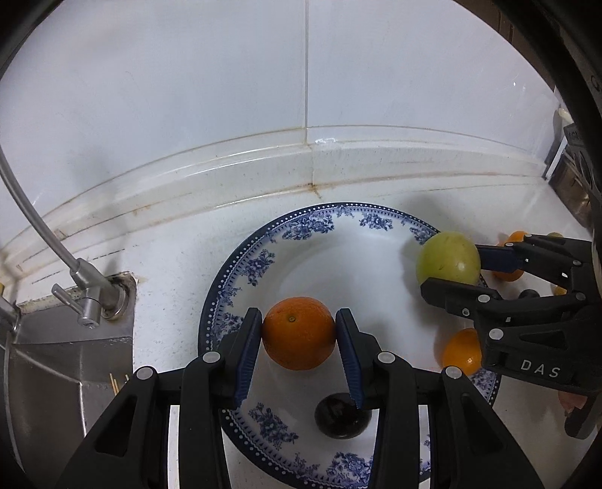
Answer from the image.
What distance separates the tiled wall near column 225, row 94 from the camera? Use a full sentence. Relative to the camera, the tiled wall near column 225, row 94 sits at a depth of 0.144 m.
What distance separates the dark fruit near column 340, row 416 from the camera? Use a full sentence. Relative to the camera, the dark fruit near column 340, row 416 sits at a depth of 0.089 m.
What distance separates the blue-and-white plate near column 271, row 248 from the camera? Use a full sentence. Relative to the camera, the blue-and-white plate near column 271, row 248 sits at a depth of 0.167 m.
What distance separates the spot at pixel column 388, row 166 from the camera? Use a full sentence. Relative to the camera, the spot at pixel column 388, row 166 sits at a depth of 0.230 m.
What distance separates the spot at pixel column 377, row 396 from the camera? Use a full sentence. Relative to the camera, the spot at pixel column 377, row 396 sits at a depth of 0.065 m.
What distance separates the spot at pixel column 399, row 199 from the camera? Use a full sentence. Relative to the camera, the spot at pixel column 399, row 199 sits at a depth of 0.221 m.
